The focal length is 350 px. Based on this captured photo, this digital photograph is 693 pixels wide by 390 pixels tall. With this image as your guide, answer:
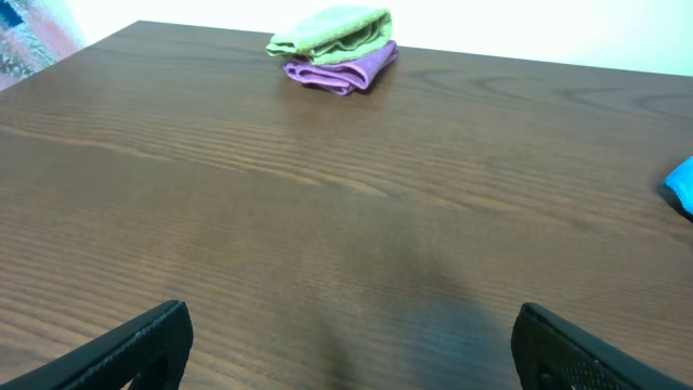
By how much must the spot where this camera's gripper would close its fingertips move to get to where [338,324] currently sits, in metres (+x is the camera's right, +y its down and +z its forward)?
(-0.006, 0.053, 0.142)

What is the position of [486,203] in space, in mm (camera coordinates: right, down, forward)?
(126, 7, 320)

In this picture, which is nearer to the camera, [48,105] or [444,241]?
[444,241]

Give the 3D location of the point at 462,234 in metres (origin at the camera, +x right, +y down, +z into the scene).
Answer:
(0.095, 0.032, 0.294)

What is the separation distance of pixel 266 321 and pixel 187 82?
0.376 meters

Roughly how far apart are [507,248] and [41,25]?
93.7cm

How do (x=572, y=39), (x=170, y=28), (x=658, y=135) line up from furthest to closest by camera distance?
(x=170, y=28), (x=572, y=39), (x=658, y=135)

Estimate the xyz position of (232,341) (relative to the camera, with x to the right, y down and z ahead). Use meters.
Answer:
(-0.076, 0.095, 0.229)

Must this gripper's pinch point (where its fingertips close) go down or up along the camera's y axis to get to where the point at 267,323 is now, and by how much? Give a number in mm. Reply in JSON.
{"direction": "down", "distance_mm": 53}

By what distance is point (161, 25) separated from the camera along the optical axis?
0.634 meters

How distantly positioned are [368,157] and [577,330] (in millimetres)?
300

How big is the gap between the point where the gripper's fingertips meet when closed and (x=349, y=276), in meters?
0.171

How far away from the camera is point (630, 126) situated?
414mm

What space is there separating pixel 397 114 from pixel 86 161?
341 millimetres

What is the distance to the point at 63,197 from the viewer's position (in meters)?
0.320

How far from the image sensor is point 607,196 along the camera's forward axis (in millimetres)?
328

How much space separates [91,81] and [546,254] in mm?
584

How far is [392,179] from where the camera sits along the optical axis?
0.343 metres

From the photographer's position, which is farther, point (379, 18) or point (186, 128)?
point (379, 18)

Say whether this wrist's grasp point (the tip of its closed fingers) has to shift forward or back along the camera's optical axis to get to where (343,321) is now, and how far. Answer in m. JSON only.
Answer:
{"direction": "forward", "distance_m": 0.144}

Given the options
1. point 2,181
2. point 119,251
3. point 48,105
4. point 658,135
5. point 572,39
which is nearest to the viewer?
point 119,251

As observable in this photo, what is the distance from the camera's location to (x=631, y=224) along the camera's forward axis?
11.91 inches

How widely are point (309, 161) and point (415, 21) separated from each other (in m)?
0.354

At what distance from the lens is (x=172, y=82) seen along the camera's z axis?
477mm

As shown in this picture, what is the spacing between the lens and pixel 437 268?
0.887 ft

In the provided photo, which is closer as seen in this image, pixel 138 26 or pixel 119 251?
pixel 119 251

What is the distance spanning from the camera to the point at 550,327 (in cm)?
7.9
